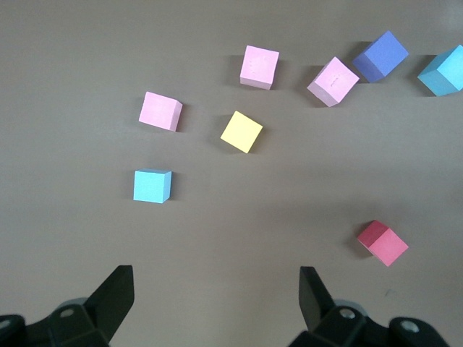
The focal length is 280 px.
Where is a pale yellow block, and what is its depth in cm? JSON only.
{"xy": [241, 131], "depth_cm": 54.2}
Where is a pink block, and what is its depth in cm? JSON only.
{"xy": [335, 79], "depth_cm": 53.0}
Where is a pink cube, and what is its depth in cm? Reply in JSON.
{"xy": [380, 240], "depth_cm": 56.7}
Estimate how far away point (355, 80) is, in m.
0.530
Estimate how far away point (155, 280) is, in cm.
64.5
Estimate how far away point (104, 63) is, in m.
0.592
